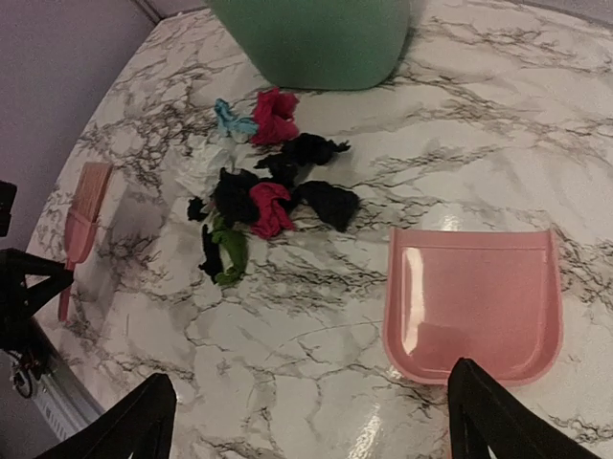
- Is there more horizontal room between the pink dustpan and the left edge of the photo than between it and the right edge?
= yes
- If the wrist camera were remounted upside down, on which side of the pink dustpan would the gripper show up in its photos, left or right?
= right
